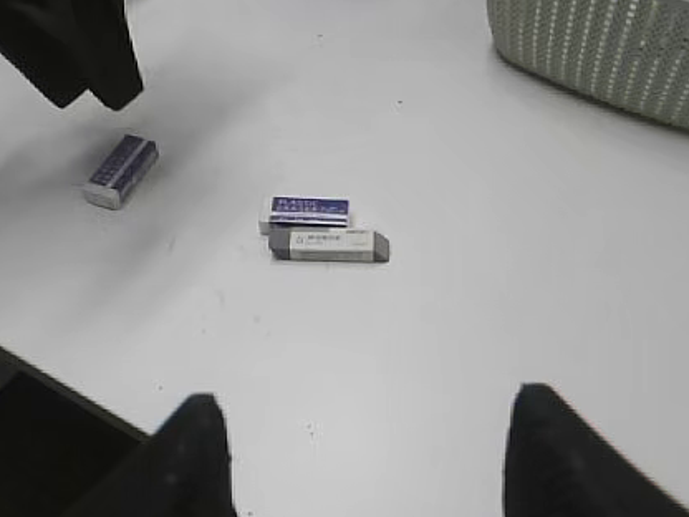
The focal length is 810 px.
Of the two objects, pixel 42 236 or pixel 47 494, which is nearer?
pixel 42 236

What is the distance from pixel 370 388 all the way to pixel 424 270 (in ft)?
0.257

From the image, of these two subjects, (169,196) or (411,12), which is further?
(411,12)

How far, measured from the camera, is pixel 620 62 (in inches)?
18.91

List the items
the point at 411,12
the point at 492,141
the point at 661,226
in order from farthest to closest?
the point at 411,12
the point at 492,141
the point at 661,226

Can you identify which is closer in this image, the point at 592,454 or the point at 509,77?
the point at 592,454

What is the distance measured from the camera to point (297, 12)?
1.921 ft

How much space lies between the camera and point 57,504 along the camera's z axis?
1130 millimetres

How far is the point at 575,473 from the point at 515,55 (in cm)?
47.5

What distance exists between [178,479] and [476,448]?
0.292m

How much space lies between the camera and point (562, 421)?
10.4cm

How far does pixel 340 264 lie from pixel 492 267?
0.082 metres

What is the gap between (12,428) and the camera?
120.4 cm

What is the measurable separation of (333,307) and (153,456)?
32.3cm

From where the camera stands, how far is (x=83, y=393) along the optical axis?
0.391 meters

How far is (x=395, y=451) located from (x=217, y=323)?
113 mm

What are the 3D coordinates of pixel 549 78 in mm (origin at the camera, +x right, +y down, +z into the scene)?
(133, -117, 527)

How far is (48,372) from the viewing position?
39.8 cm

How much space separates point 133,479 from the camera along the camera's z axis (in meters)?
0.091

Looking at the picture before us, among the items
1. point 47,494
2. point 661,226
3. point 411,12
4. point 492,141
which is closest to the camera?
point 661,226

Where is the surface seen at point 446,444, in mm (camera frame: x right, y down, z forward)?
(47, 85, 367)

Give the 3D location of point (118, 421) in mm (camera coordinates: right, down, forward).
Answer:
(-105, 76, 383)

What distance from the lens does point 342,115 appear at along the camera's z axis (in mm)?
515
